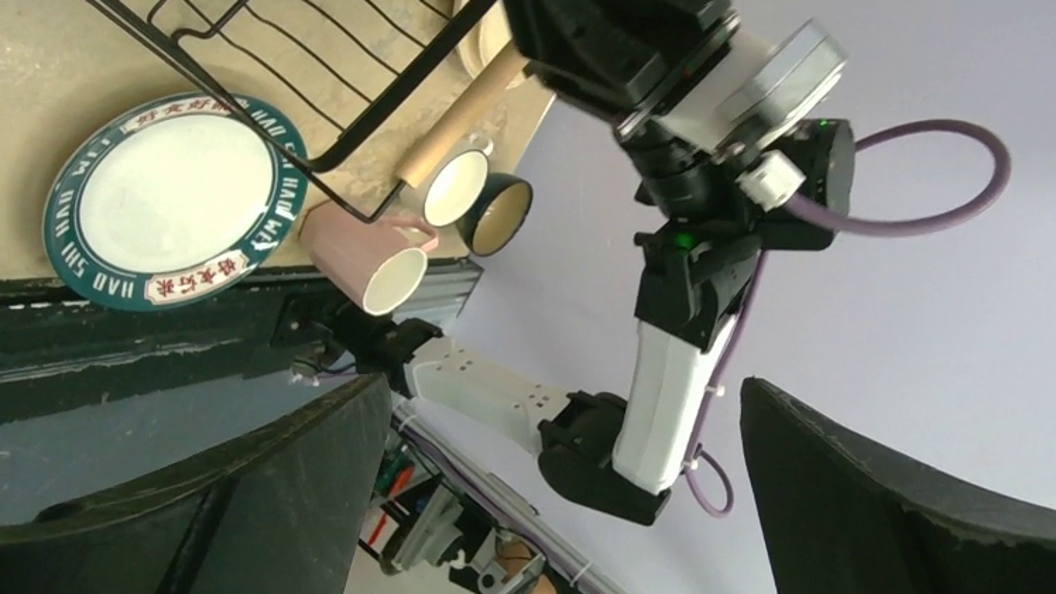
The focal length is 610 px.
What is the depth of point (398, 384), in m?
0.688
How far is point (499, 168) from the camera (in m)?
0.885
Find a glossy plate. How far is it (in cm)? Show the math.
Location: (177, 192)
Endpoints: (82, 294), (249, 127)
Size in the image = sqrt((249 - 82)**2 + (294 - 127)**2) = 236 px
Real size ~ 17.3 cm
Distance from the camera = focal length * real size / size in the image = 610 * 17.3 / 236 = 44.7 cm
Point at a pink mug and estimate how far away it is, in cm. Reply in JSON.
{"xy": [369, 256], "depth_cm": 58.3}
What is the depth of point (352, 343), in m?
0.716
